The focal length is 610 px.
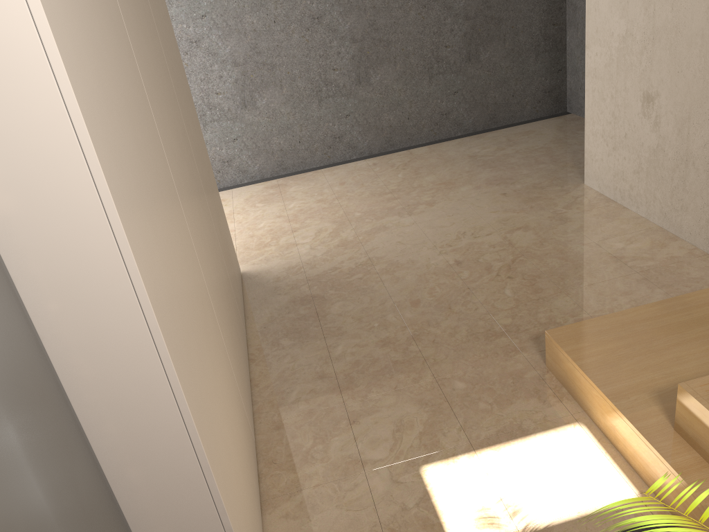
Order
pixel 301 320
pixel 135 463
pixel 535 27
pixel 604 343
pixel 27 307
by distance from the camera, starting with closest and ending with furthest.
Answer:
pixel 27 307, pixel 135 463, pixel 604 343, pixel 301 320, pixel 535 27

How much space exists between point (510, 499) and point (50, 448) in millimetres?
1471

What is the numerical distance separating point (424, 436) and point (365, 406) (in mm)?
307

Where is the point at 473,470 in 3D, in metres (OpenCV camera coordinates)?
(0.41, 0.71, 2.13)

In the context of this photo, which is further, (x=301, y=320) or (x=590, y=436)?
(x=301, y=320)

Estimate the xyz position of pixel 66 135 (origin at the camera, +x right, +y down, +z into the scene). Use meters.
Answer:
(-0.50, -0.23, 1.06)

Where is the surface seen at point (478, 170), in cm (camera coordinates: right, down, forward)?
(96, -74, 476)

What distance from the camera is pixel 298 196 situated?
491 cm

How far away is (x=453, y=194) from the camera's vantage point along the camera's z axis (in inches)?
174

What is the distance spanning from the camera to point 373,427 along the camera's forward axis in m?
2.41

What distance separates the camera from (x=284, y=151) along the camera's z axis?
5.41m

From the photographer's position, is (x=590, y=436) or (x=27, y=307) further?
(x=590, y=436)

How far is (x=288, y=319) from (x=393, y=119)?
284 centimetres

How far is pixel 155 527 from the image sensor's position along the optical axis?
4.83 ft

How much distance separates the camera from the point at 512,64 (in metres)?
5.49

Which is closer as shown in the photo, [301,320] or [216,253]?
[216,253]

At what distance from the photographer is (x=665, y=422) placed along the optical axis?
1945 mm

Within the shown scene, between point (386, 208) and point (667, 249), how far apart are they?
185 centimetres

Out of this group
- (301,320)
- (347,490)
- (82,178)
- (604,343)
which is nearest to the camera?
(82,178)

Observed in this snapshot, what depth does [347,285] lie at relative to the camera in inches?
136

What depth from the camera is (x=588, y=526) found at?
1864 mm

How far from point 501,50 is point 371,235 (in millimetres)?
2514

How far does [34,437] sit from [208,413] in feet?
2.02
